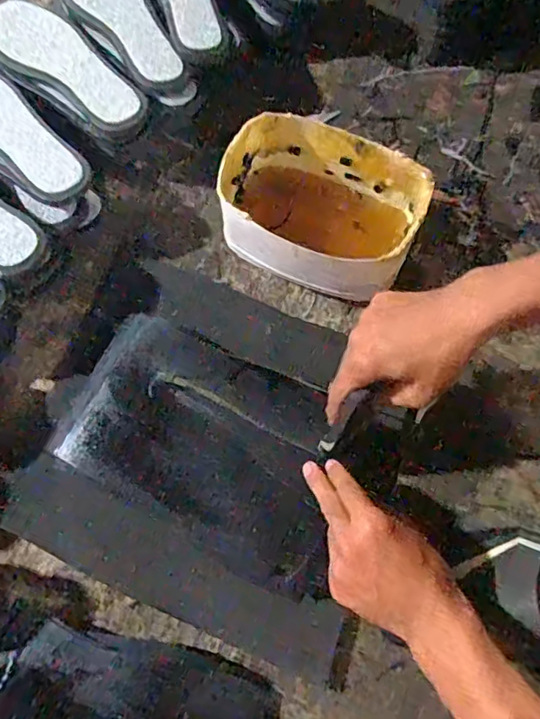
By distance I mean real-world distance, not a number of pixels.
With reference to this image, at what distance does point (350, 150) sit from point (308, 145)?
4.7 centimetres

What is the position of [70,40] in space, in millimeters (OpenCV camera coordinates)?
(-220, -352, 598)

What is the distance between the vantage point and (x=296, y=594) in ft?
1.678

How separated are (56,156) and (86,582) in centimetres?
41.4

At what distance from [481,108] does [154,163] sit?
1.374ft

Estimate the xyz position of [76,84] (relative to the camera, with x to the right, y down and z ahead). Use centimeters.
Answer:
(-20.9, -29.9, 58.9)

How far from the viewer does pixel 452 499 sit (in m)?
0.542

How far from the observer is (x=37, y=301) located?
1.719 feet

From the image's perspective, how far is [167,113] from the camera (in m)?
0.597

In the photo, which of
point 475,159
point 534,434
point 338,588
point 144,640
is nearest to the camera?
point 338,588

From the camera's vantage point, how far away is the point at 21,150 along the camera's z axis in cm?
55.7

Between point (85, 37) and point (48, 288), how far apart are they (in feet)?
0.993

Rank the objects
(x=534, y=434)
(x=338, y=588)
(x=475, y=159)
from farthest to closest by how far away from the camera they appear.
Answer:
(x=475, y=159), (x=534, y=434), (x=338, y=588)

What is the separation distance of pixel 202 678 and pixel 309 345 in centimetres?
32.2

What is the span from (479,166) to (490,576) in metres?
0.464

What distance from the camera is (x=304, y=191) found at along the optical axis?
23.94 inches

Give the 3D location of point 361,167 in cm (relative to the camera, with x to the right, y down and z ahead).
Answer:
(9.2, -19.4, 55.5)

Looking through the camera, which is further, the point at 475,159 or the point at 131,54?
the point at 475,159

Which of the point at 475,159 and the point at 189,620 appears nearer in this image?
the point at 189,620

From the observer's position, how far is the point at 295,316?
61.0cm

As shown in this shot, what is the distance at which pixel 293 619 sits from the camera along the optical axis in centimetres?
50.8

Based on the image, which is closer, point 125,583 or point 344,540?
point 344,540

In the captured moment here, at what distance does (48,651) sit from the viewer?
1.620 feet
